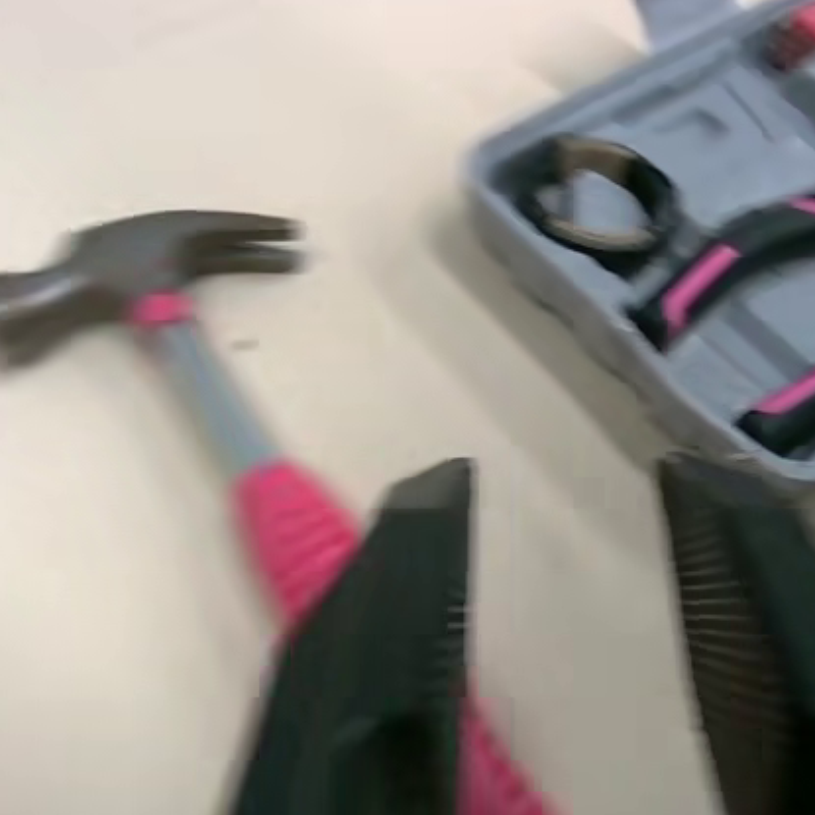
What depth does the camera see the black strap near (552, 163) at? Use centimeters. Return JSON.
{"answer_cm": 21.8}
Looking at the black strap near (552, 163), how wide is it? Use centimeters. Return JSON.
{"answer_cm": 4.9}
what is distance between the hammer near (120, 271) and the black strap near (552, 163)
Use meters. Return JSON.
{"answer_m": 0.119}
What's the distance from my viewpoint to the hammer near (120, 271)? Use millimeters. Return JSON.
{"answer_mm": 195}
